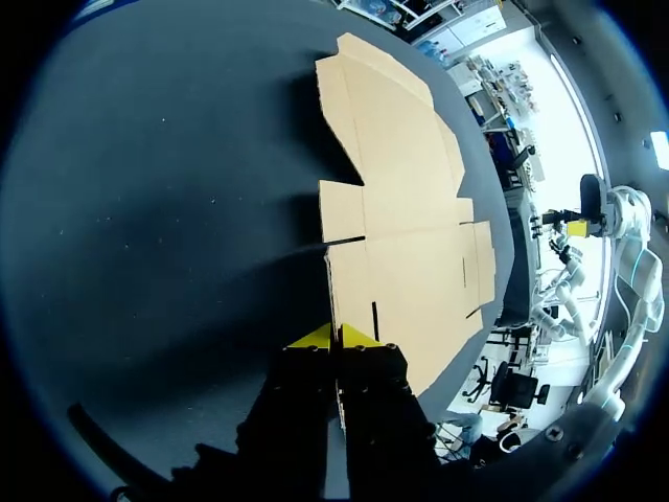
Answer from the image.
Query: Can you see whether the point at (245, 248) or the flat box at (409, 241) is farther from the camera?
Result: In this photo, of the point at (245, 248) and the flat box at (409, 241), the more distant one is the flat box at (409, 241).
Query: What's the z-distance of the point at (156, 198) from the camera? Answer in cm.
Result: Seen from the camera, the point at (156, 198) lies at a depth of 9.1 cm.
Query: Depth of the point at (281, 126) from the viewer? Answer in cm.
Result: The point at (281, 126) has a depth from the camera of 14.2 cm.
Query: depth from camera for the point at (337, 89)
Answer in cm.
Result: The depth of the point at (337, 89) is 14.7 cm.
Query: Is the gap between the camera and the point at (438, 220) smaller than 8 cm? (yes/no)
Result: no
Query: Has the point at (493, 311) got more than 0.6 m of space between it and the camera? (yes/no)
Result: no
